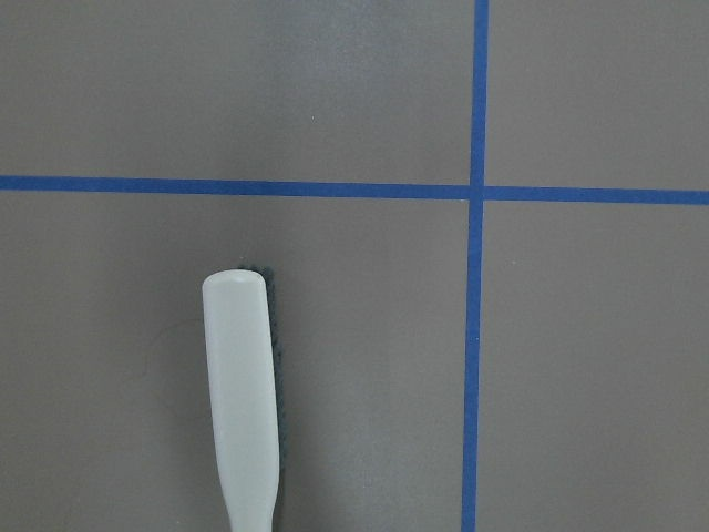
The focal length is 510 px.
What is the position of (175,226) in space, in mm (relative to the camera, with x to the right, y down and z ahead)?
(-126, -26, 357)

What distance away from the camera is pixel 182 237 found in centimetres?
35.7

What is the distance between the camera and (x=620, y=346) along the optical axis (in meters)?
0.366

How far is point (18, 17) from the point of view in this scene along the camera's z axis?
1.150 feet

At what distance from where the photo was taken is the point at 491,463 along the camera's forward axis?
0.366 meters

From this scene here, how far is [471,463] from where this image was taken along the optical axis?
0.365 metres

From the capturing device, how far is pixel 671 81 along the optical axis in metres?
0.363

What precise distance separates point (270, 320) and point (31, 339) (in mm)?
167

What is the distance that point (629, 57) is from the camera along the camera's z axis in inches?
14.26

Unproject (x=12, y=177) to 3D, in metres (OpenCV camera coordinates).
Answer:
(-0.237, -0.060, 0.352)

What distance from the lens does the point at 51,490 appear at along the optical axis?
358 millimetres

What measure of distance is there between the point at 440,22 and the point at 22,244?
0.329 metres

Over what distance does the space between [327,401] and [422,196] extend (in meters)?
0.160

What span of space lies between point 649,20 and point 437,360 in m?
0.285

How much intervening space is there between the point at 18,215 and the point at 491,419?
0.361 metres

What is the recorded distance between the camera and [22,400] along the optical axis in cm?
35.6

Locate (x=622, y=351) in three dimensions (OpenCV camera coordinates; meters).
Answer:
(0.191, 0.063, 0.367)

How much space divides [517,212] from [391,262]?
96 mm
